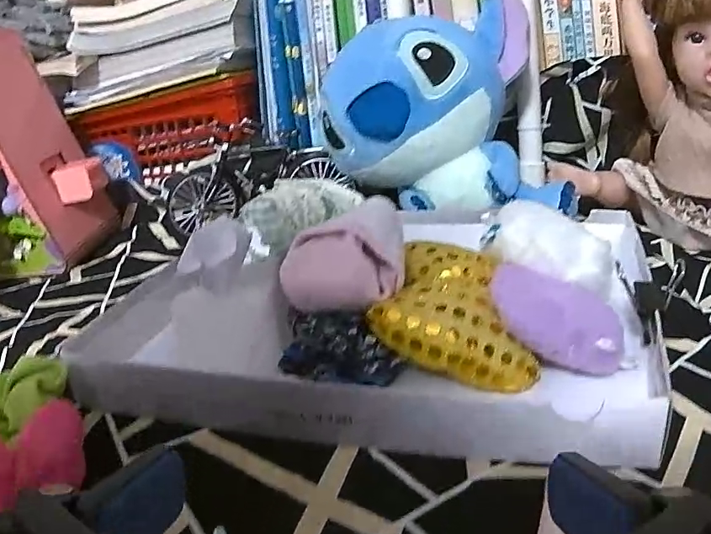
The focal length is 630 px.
With the photo rotated by two full turns, is the dark blue scrunchie at column 336, row 351 to the left or right of the purple plush at column 556, row 317?
left

On the horizontal interval spanning the centers of the purple plush at column 556, row 317 and the dark blue scrunchie at column 336, row 351, which end, left or right, is the purple plush at column 556, row 317 at?
right

